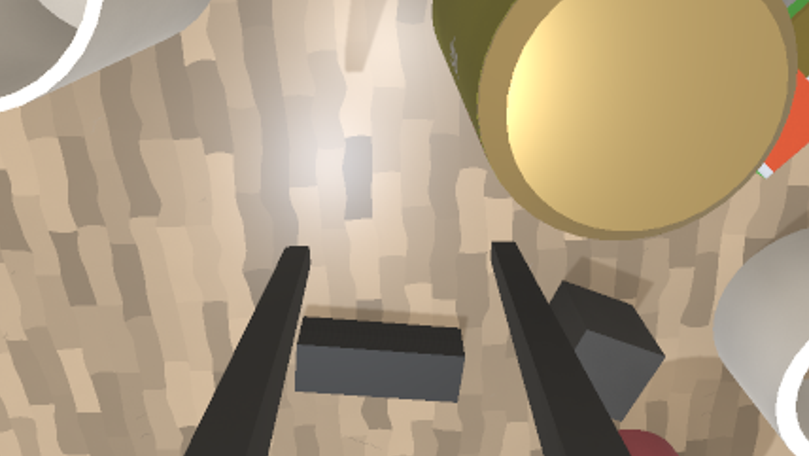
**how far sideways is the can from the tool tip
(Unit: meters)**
Looks like 0.034 m to the right.

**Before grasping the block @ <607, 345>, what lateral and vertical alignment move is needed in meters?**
Adjust 0.081 m to the right and 0.070 m down.

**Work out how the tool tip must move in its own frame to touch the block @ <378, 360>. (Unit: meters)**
0.009 m to the left, 0.089 m down and 0.063 m forward in the gripper frame.

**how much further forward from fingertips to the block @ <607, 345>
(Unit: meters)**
0.048 m more.

